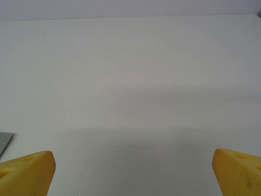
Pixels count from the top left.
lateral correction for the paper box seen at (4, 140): Left
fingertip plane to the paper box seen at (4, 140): 8 cm
